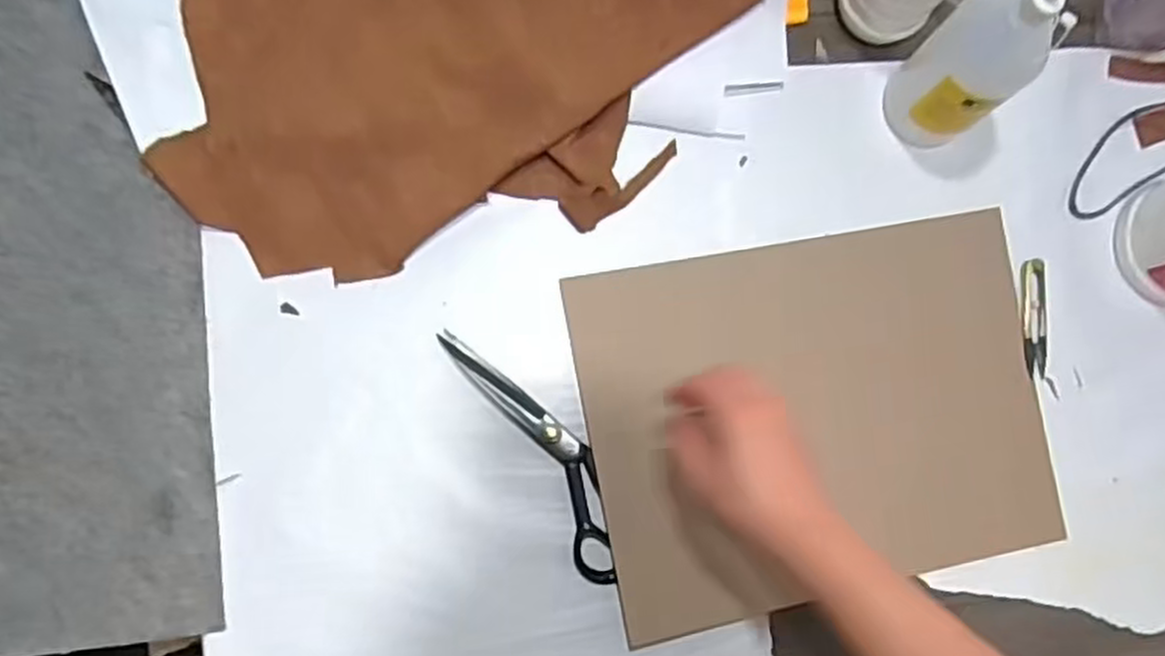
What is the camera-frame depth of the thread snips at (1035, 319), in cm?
71.4
